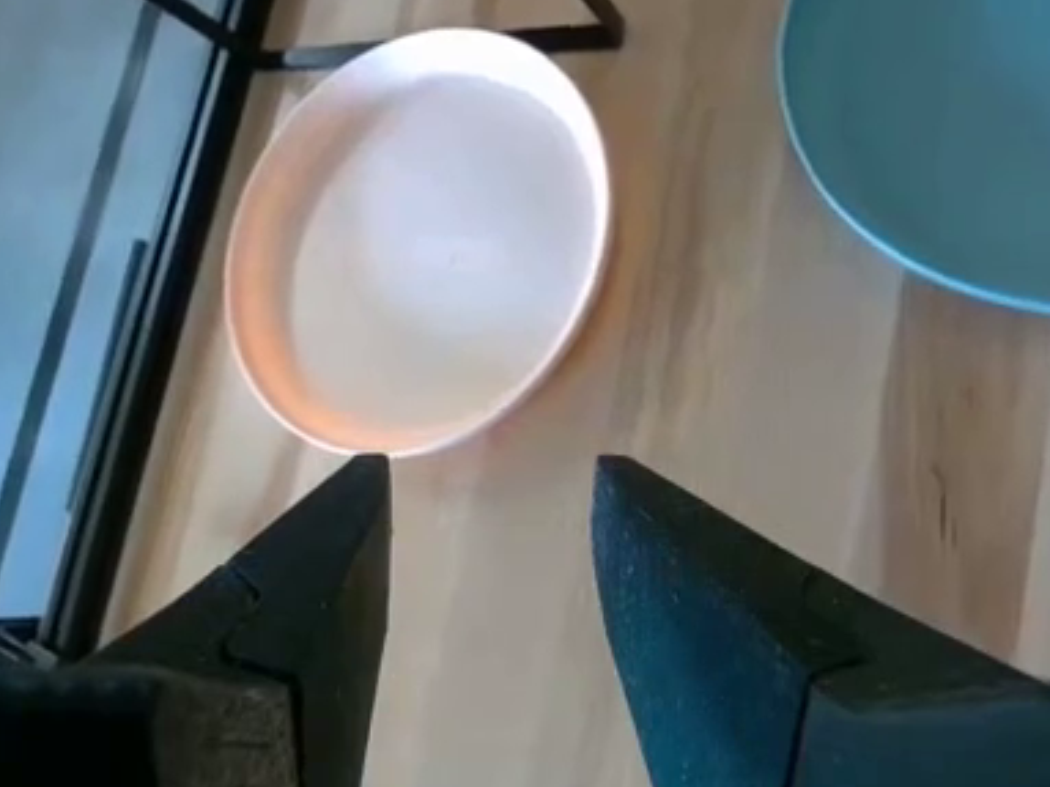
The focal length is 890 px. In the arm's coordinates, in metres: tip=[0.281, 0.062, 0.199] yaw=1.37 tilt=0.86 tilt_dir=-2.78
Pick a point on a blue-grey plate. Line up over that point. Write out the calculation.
Blue-grey plate: at (1040, 23)
Where the gripper would land: (812, 592)
Gap right in the picture ≈ 0.096 m
Gap up in the picture ≈ 0.172 m
Picture right, in the arm's axes = (cos(yaw), sin(yaw)) = (cos(1.37), sin(1.37)) = (0.199, 0.980)
Picture up, in the arm's axes = (-sin(yaw), cos(yaw)) = (-0.980, 0.199)
Move = gap right × picture right + gap up × picture up = 0.096 × (0.199, 0.980) + 0.172 × (-0.980, 0.199) = (-0.149, 0.128) m
Goal = tip + move = (0.281, 0.062) + (-0.149, 0.128) = (0.132, 0.190) m
Length of the move = √((-0.149)² + 0.128²) = 0.196 m
Lined up before moving (within 0.02 m)? 0.196 ≥ 0.02, so no
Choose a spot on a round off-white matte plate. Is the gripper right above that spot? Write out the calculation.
Round off-white matte plate: at (420, 237)
Where the gripper would land: (812, 592)
Gap right in the picture ≈ -0.138 m
Gap up in the picture ≈ 0.157 m
Picture right, in the arm's axes = (cos(yaw), sin(yaw)) = (cos(1.37), sin(1.37)) = (0.199, 0.980)
Picture up, in the arm's axes = (-sin(yaw), cos(yaw)) = (-0.980, 0.199)
Move = gap right × picture right + gap up × picture up = -0.138 × (0.199, 0.980) + 0.157 × (-0.980, 0.199) = (-0.181, -0.104) m
Goal = tip + move = (0.281, 0.062) + (-0.181, -0.104) = (0.100, -0.042) m
Length of the move = √((-0.181)² + (-0.104)²) = 0.209 m
Lined up (within 0.02 m)? 0.209 ≥ 0.02, so no
